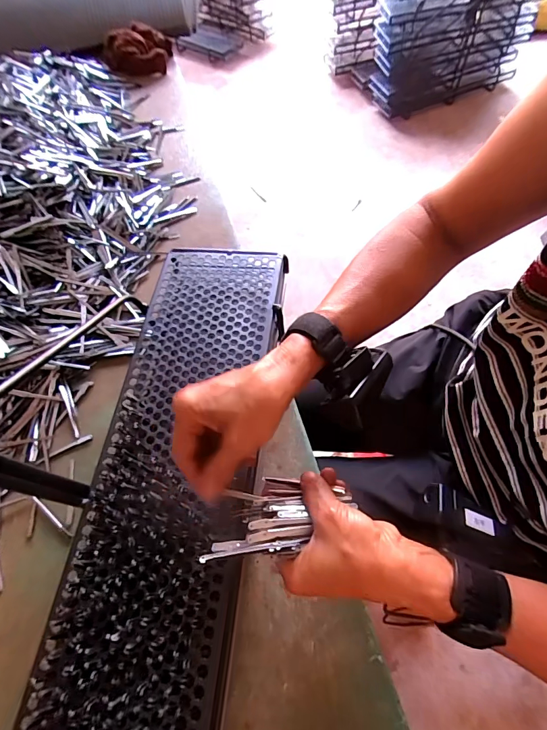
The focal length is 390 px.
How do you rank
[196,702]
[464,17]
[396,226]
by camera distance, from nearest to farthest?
[196,702] → [396,226] → [464,17]

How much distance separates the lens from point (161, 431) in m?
0.375

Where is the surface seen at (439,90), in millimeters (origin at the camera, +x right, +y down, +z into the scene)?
(636, -1050, 1491)

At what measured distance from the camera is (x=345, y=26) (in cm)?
151.9

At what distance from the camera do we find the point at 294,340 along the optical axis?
29.7 cm

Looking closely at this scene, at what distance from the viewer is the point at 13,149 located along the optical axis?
558 mm

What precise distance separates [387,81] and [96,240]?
1351 mm

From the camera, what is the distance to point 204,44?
64.91 inches

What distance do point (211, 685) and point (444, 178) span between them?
1.664m

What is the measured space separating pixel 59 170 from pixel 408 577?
0.654m

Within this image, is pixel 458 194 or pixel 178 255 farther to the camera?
pixel 178 255

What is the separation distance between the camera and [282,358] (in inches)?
11.36

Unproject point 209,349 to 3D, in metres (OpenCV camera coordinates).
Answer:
(-0.068, -0.016, 0.411)

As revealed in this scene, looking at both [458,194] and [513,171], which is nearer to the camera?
[513,171]

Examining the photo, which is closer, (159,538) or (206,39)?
(159,538)

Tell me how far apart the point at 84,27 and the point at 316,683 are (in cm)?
128.6

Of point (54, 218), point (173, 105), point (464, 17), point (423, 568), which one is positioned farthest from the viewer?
point (464, 17)

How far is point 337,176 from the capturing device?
1.451 m

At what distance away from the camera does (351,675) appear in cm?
33.0

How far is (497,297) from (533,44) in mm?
1709

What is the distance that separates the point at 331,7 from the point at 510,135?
1.705 meters

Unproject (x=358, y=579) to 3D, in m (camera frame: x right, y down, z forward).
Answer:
(0.054, 0.137, 0.248)

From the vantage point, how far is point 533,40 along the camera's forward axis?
1.518 metres
